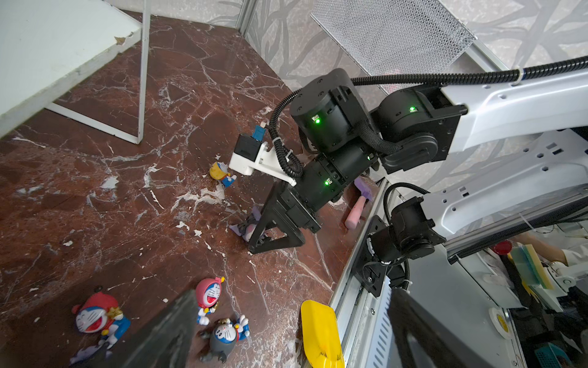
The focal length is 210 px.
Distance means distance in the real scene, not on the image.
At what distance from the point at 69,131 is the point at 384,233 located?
546 mm

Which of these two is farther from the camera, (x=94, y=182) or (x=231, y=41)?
(x=231, y=41)

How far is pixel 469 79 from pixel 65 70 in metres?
0.36

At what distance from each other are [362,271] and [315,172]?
25.4 cm

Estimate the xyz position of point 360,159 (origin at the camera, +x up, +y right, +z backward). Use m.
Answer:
(0.028, 0.083, -0.254)

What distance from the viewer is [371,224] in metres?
0.52

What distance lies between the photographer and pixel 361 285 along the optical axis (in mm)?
408

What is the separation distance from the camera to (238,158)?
0.866 ft

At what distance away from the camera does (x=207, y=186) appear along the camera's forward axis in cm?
34.0

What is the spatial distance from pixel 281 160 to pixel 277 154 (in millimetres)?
11

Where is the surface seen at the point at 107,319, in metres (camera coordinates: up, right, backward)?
(-0.117, -0.171, -0.189)

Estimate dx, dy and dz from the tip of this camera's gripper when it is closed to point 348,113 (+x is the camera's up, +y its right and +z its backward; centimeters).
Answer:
(11.9, 5.9, -12.3)

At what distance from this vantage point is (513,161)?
294 mm

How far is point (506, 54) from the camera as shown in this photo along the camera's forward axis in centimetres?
47.4

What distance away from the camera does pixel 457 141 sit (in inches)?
8.66

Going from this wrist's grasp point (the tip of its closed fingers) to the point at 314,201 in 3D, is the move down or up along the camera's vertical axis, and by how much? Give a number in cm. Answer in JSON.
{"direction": "up", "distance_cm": 2.8}

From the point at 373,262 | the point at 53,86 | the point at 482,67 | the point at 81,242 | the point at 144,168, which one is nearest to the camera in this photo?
the point at 53,86

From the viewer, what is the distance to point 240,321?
24.9 centimetres

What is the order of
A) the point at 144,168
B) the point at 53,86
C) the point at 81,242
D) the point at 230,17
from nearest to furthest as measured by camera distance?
the point at 53,86 < the point at 81,242 < the point at 144,168 < the point at 230,17

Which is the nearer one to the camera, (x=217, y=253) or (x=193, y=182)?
(x=217, y=253)

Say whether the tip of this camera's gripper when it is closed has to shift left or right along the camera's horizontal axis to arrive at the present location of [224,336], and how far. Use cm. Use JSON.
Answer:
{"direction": "left", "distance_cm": 7.3}

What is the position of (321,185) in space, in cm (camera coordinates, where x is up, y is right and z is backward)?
(-0.3, 3.6, -26.3)

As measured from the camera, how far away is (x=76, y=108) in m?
0.29

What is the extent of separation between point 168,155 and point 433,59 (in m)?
0.62

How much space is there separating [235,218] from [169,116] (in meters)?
0.21

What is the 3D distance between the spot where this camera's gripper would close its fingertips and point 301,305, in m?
0.26

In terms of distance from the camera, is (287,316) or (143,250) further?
(287,316)
